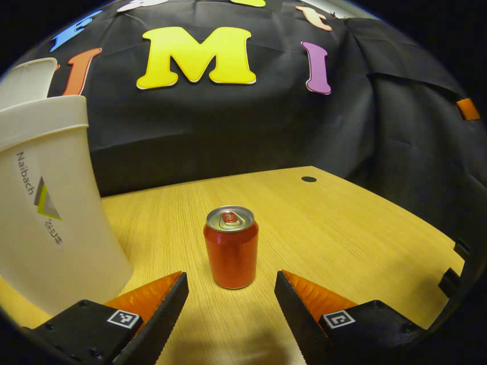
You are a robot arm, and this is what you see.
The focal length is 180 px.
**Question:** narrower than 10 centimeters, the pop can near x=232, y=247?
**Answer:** Yes.

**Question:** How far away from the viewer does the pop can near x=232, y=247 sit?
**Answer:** 172 millimeters.

